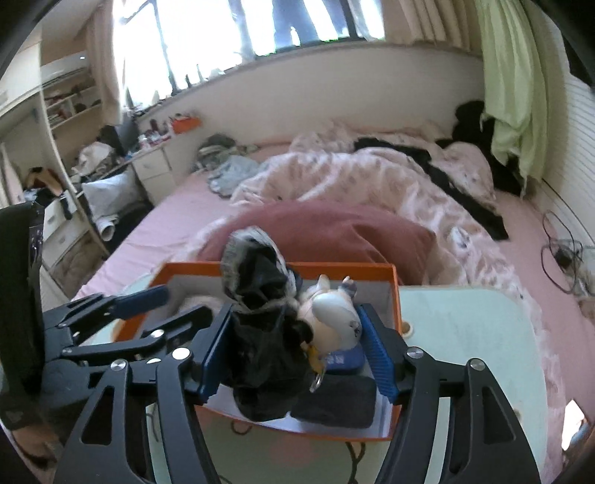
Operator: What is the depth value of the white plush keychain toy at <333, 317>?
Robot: I'd estimate 9.6 centimetres.
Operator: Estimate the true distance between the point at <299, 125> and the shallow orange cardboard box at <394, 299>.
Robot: I get 126.0 centimetres.
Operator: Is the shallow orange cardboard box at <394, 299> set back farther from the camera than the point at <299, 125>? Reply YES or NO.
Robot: NO.
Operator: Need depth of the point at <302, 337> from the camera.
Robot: It's 9.3 centimetres away.
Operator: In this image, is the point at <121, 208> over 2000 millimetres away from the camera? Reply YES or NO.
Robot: NO.
